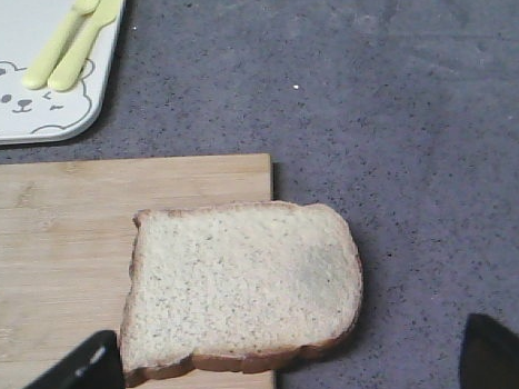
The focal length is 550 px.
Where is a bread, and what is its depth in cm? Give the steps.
Pixel: (248, 287)
Edges: (126, 299), (361, 282)
Size in the image = sqrt((361 - 126)**2 + (299 - 282)**2) = 236 px
Real size ~ 13.8 cm
Distance = focal length * real size / size in the image = 550 * 13.8 / 236 = 32.2 cm
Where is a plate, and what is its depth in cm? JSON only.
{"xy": [1, 9], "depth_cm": 55.5}
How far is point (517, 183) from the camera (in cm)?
39.7
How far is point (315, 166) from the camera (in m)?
0.417
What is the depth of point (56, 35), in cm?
51.1
